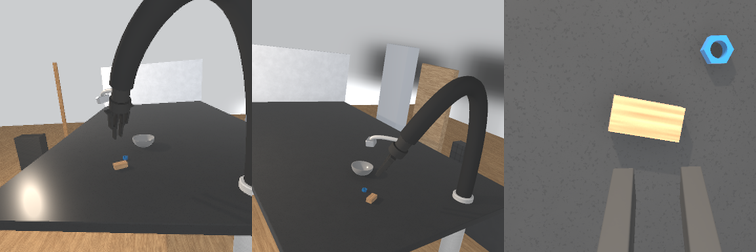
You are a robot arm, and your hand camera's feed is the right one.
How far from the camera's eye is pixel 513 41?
0.230 meters

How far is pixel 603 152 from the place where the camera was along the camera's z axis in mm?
244

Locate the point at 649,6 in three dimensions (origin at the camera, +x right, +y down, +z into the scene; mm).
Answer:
(14, -84, 232)

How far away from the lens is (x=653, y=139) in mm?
245

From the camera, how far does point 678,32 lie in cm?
23.5

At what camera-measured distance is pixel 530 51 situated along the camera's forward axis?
231 millimetres

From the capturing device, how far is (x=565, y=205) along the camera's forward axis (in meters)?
0.247

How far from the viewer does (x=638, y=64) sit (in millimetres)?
237

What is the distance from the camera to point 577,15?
9.05 inches

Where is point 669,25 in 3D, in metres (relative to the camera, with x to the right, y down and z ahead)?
(0.028, -0.072, 0.234)

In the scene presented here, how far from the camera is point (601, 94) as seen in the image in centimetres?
23.8

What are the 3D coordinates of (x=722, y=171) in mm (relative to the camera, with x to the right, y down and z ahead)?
(72, 35, 251)
